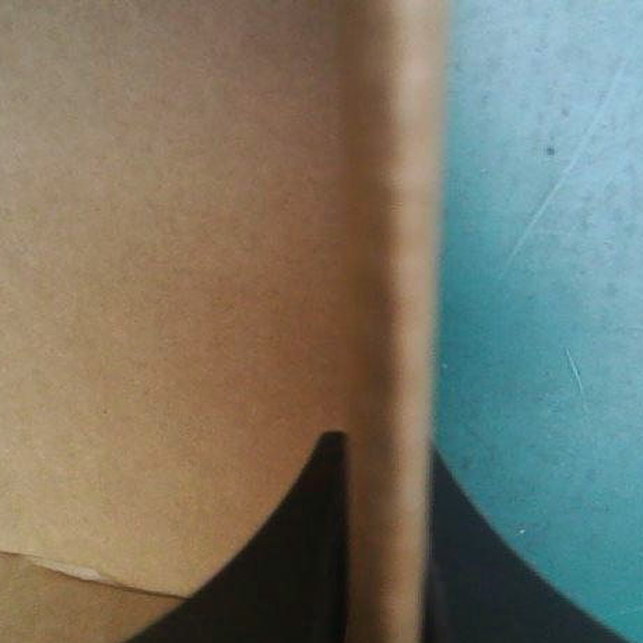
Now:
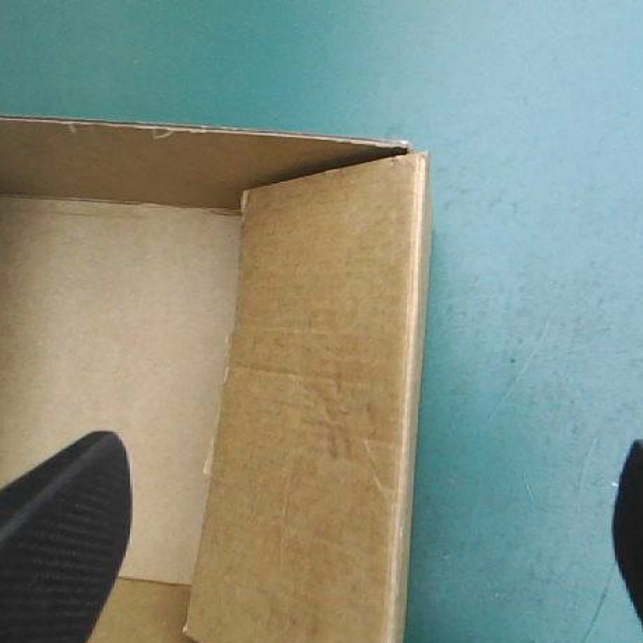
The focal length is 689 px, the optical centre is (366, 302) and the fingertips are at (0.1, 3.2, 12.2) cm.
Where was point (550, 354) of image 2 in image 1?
[620, 133]
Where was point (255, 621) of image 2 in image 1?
out of view
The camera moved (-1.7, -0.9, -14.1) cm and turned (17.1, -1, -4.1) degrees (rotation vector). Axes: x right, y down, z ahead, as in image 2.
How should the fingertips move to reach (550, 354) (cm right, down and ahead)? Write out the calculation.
In image 1: (620, 133)
Lens distortion: small
With the camera's turn undone = (620, 133) rotated by (-17.1, 1, 4.1) degrees = (632, 360)
Disparity in x = 632 - 550 = 82 px
Pixels from centre = 632 - 366 = 266 px
Depth = (focal length · move right - pixels from centre · move ahead) / disparity = (689 · (-1.7) - 266 · (-14.1)) / 82 = (-1171.3 - (-3750.6)) / 82 = 2579.3 / 82 = 31.5 cm
Right of the camera = (x - centre x) · depth / focal length = (550 - 366) · 31.5 / 689 = 8.4 cm
Down from the camera = (y - centre y) · depth / focal length = (354 - 302) · 31.5 / 689 = 2.4 cm
Offset = (right, down, depth) - fingertips = (8.4, 2.4, 31.5) - (0.1, 3.2, 12.2) = (8.3, -0.8, 19.3) cm
Would the fingertips close on that exact spot? no
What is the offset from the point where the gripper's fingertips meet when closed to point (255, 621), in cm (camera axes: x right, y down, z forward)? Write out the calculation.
In image 1: out of view, so can't triangulate
Depth by eye ≈ 23.5 cm
Right of the camera = (x - centre x) · depth / focal length = (255 - 366) · 23.5 / 689 = -3.8 cm
Down from the camera = (y - centre y) · depth / focal length = (621 - 302) · 23.5 / 689 = 10.9 cm
Offset = (right, down, depth) - fingertips = (-3.8, 10.9, 23.5) - (0.1, 3.2, 12.2) = (-3.9, 7.7, 11.3) cm
Would the fingertips close on that exact spot? no
